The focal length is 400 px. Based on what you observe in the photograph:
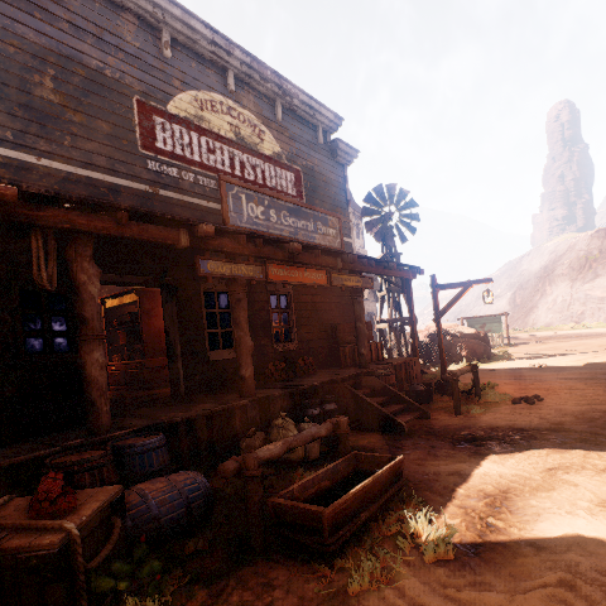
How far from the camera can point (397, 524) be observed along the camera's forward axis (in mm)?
3619

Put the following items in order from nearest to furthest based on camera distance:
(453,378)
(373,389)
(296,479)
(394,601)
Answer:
(394,601) → (296,479) → (453,378) → (373,389)

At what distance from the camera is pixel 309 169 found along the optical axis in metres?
12.4

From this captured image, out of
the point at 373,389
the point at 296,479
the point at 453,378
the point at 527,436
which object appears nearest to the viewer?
the point at 296,479

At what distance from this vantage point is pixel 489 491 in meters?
4.29

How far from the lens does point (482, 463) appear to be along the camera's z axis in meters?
5.17

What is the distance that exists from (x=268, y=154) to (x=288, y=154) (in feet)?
2.94

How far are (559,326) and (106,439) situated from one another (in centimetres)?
5199

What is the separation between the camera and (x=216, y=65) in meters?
10.00

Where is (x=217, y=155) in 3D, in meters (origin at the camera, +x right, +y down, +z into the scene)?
(-1.89, -3.29, 9.61)

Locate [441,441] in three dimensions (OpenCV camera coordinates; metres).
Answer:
(2.33, 2.33, 6.48)

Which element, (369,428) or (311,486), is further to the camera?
(369,428)

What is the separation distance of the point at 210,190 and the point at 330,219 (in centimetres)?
271

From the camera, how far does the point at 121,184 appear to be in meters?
7.68

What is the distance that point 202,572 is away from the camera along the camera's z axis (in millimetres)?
3400

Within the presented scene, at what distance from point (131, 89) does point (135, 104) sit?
0.27 metres

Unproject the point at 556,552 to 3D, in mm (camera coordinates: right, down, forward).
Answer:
(2066, 2035, 3010)

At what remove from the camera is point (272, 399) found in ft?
23.4

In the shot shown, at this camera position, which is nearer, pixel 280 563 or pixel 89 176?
pixel 280 563

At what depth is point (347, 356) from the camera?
10.8 meters

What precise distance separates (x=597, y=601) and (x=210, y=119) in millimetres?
10195

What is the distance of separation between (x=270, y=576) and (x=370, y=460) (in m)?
1.74

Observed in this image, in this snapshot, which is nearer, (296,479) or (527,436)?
(296,479)
